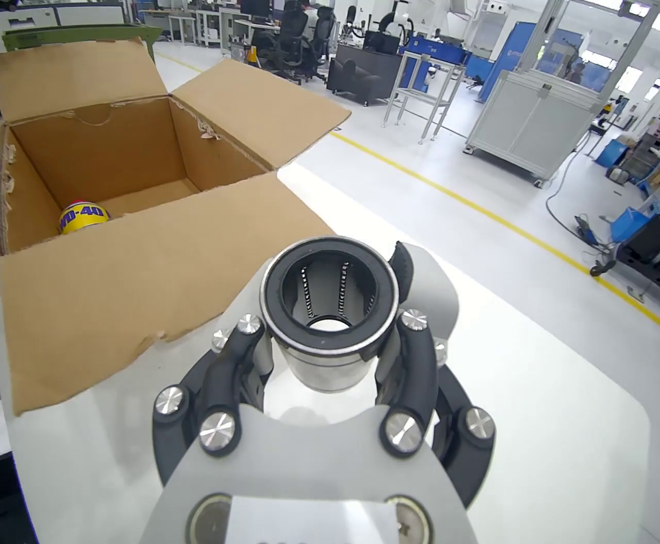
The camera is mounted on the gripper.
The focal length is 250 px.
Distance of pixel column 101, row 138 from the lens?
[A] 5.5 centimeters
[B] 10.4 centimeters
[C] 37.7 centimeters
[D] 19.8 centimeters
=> [C]
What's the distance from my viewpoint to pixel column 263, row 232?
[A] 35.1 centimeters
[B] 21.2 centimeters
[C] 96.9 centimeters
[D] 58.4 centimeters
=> [B]
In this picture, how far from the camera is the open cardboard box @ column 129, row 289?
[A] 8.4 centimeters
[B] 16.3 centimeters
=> [B]
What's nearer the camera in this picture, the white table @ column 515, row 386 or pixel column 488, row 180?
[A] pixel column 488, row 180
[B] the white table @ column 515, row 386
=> [B]
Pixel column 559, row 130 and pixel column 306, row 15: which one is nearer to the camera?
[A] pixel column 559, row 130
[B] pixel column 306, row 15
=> [A]
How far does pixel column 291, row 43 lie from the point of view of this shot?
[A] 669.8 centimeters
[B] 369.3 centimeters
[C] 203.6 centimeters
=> [B]
